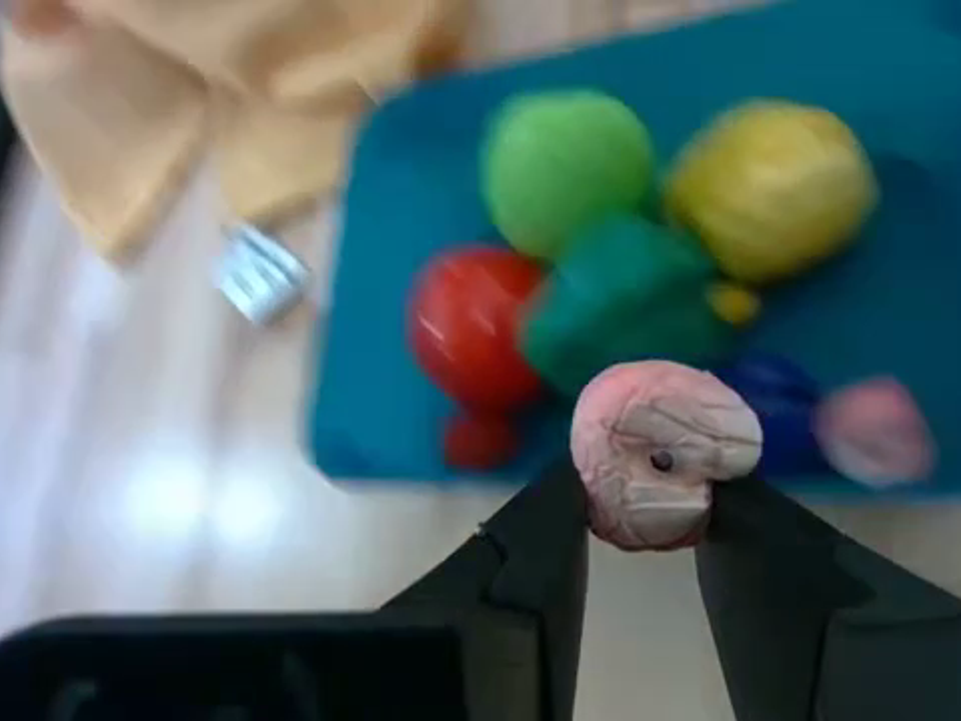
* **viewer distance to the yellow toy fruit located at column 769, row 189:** 18.7 cm
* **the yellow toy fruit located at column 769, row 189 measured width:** 5.3 cm
